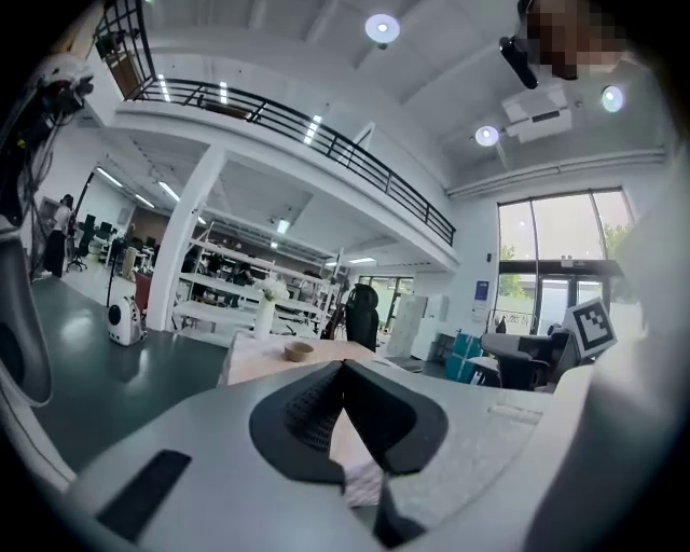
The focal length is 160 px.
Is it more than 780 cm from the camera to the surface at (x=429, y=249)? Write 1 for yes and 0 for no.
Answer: 0
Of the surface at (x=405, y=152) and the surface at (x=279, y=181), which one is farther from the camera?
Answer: the surface at (x=405, y=152)
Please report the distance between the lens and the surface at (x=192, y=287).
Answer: 186 cm
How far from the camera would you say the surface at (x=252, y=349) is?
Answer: 53 cm
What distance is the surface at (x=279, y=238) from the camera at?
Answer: 228 cm
